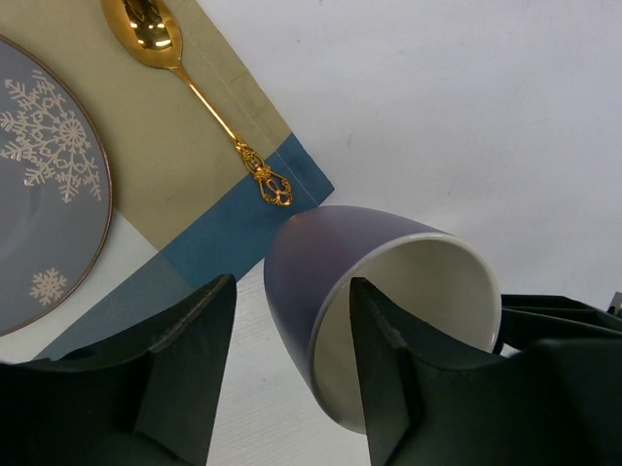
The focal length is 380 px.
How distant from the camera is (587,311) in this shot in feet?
0.552

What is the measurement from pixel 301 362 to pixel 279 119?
0.761 ft

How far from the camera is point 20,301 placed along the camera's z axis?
0.864 feet

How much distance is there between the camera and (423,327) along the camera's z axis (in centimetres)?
9.2

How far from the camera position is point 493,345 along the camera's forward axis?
0.153 meters

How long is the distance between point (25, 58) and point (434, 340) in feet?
0.993

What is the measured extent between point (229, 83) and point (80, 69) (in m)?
0.105

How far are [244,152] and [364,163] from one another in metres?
0.111

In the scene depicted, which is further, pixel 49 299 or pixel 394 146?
pixel 394 146

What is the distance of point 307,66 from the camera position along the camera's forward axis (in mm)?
323

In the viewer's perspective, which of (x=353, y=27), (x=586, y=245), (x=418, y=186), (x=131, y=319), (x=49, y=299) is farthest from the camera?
(x=586, y=245)

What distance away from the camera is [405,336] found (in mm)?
86

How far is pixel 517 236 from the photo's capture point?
421mm

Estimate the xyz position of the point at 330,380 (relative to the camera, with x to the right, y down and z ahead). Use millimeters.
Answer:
(8, 60, 152)

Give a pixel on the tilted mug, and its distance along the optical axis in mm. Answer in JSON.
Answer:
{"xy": [320, 263], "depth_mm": 141}

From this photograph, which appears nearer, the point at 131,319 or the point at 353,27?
the point at 131,319

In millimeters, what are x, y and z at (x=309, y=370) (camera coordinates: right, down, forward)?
(-1, 46, 127)

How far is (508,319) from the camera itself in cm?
15.9
